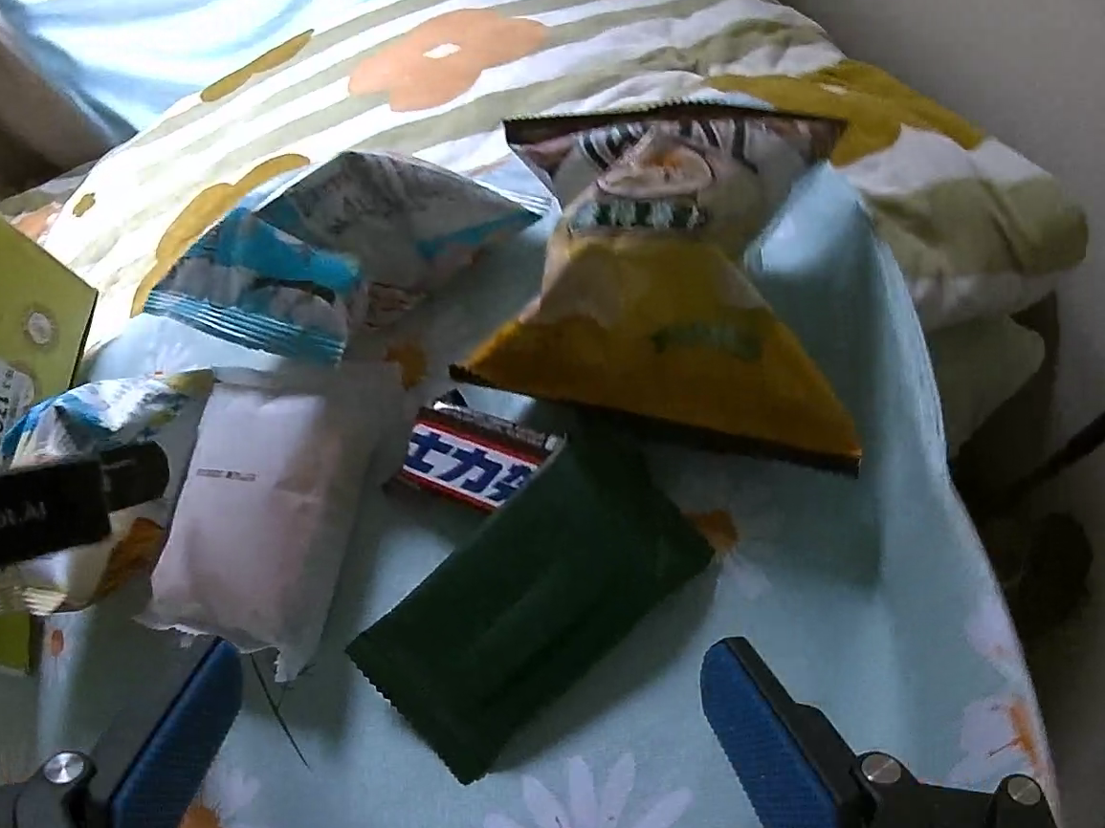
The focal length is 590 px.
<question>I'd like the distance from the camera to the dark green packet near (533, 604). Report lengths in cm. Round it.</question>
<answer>15 centimetres</answer>
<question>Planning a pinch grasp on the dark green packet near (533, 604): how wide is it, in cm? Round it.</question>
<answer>5 centimetres</answer>
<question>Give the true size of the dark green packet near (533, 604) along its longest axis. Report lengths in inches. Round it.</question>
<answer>4 inches</answer>
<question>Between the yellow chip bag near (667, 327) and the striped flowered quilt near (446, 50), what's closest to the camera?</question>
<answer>the yellow chip bag</answer>
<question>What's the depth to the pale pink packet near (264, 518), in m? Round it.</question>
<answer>0.17 metres</answer>
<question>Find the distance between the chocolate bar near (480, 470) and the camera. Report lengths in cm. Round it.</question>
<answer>17 centimetres</answer>
